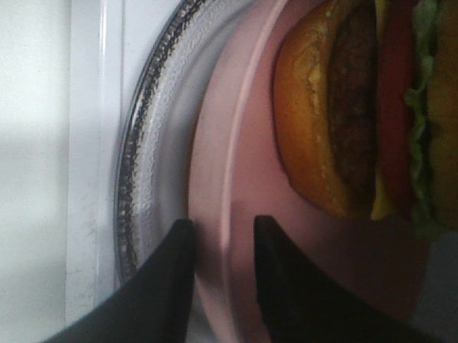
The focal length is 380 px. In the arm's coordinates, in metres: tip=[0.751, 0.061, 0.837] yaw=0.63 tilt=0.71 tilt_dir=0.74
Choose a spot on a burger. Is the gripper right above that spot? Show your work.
Burger: pixel (369, 79)
Where the gripper would land: (158, 205)
Gap right in the image ~ 0.074 m
Gap up in the image ~ 0.046 m
Image right, in the arm's axes = (cos(yaw), sin(yaw)) = (cos(0.63), sin(0.63)) = (0.808, 0.589)
Image up, in the arm's axes = (-sin(yaw), cos(yaw)) = (-0.589, 0.808)
Move = gap right * image right + gap up * image up = 0.074 * (0.808, 0.589) + 0.046 * (-0.589, 0.808) = (0.033, 0.081) m
Target = tip + move = (0.751, 0.061) + (0.033, 0.081) = (0.784, 0.142) m
Distance to move = sqrt(0.033**2 + 0.081**2) = 0.087 m
Lined up (within 0.02 m)? 0.087 >= 0.02, so no
